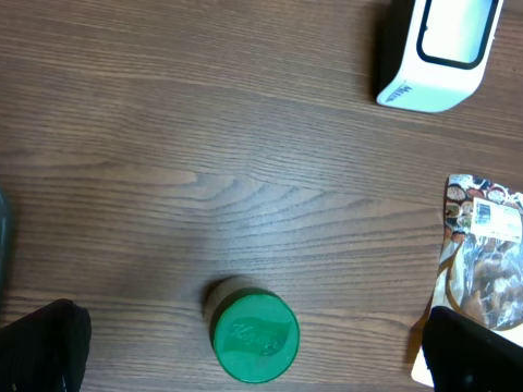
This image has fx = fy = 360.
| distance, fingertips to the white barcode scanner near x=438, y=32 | 34 cm |
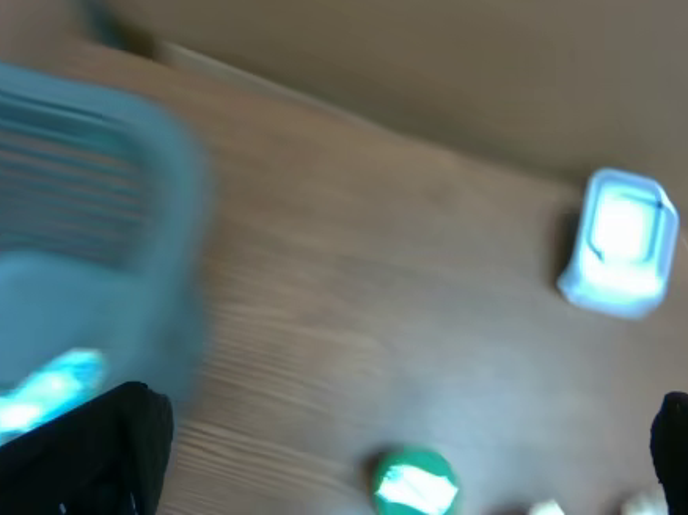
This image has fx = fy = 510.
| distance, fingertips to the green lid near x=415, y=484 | 34 cm |
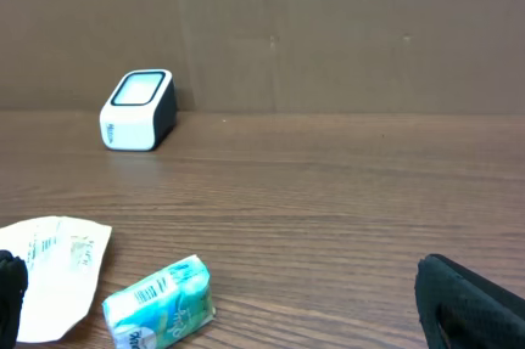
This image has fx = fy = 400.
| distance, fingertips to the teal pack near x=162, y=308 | 20 cm |
